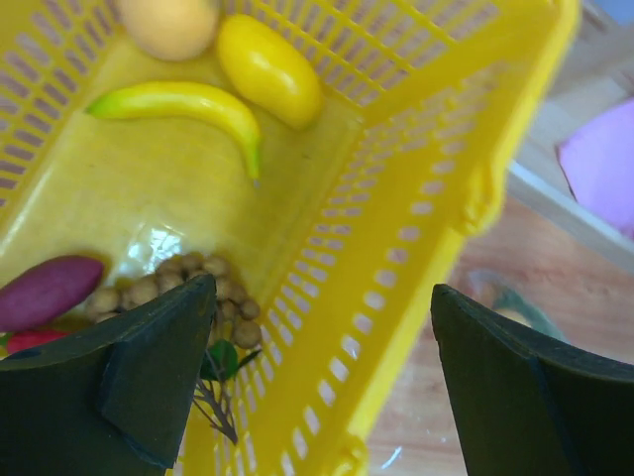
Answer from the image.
### Cutting the print down the middle and keeping only the left piece, would you still have most of the yellow banana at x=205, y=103?
Yes

### In image coordinates where y increases downward, which object has the smaller y value: the round yellow fruit at x=172, y=30 or the yellow banana?
The round yellow fruit

